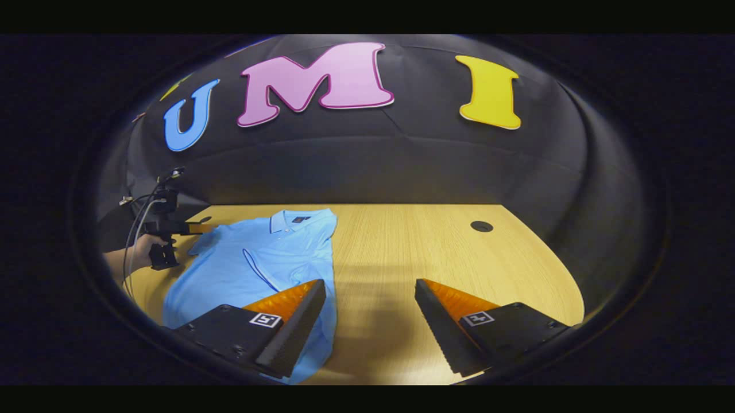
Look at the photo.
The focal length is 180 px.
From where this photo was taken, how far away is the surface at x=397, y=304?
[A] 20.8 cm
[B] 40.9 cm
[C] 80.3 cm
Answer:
[A]
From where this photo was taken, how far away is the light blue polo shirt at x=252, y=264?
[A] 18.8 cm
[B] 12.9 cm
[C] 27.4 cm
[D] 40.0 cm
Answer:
[C]
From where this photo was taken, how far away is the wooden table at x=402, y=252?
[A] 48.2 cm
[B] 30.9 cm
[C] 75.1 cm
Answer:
[B]
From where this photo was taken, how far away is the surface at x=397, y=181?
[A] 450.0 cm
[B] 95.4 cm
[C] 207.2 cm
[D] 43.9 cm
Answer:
[D]
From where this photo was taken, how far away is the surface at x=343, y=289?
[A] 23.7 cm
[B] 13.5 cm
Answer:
[A]
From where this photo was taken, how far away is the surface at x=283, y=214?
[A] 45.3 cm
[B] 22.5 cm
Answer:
[A]
